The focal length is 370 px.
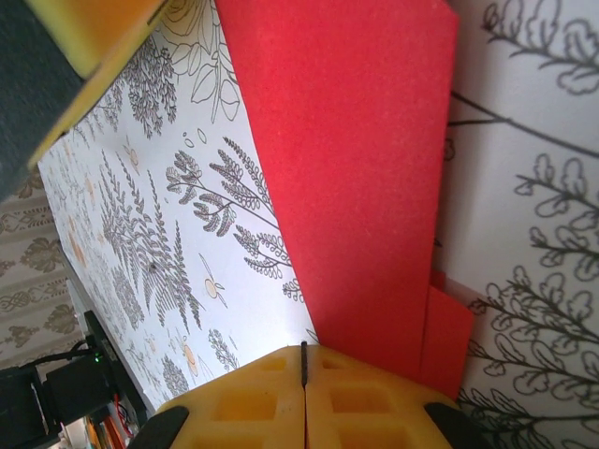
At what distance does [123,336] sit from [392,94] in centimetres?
36.1

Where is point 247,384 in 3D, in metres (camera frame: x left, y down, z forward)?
(0.011, 0.031, 0.070)

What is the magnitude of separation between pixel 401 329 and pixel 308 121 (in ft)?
0.142

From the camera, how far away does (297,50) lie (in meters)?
0.067

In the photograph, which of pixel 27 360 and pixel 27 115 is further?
pixel 27 360

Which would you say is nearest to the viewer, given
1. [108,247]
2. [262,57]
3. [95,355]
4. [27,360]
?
[262,57]

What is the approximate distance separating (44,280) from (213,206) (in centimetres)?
69.6

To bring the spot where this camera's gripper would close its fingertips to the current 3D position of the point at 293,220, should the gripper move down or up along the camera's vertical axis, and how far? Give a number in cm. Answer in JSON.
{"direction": "up", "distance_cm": 3.6}

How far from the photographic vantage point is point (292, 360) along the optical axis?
80 mm

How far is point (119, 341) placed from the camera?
373mm

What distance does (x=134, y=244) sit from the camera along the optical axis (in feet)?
0.684

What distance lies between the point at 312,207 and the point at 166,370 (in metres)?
0.211

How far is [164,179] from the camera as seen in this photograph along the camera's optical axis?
0.469 feet

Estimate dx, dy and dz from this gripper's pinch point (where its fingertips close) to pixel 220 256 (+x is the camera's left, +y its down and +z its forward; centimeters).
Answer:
(2.9, -2.5, 2.9)

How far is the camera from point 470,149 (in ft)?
0.165

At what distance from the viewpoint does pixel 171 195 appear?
141 millimetres

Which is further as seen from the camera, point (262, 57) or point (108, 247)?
point (108, 247)

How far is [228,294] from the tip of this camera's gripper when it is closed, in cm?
4.4

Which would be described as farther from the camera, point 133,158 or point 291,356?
point 133,158

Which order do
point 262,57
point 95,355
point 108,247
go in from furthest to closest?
1. point 95,355
2. point 108,247
3. point 262,57

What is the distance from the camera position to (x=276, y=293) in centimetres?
10.1

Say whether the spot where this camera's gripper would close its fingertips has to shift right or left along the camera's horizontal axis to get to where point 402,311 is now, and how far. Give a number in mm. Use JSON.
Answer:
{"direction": "right", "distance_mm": 17}

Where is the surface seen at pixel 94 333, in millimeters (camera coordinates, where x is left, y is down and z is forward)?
(260, 137, 454)

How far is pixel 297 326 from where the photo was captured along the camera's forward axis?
98 mm

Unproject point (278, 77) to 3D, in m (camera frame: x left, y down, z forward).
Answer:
(0.005, -0.029, 0.073)

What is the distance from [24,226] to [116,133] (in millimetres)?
567
